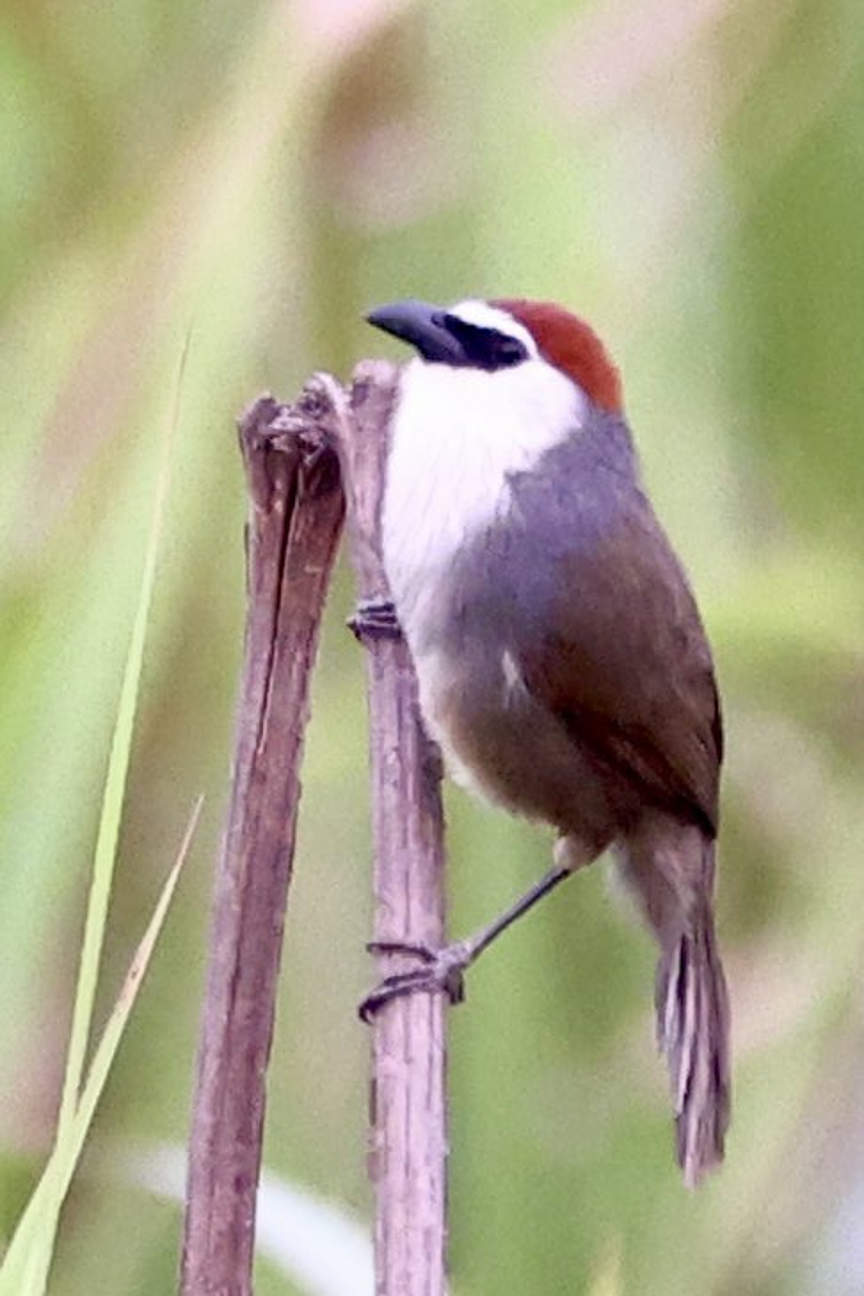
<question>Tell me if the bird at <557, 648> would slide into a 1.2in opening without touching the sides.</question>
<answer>no</answer>
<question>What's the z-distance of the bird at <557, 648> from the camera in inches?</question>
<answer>21.9in</answer>
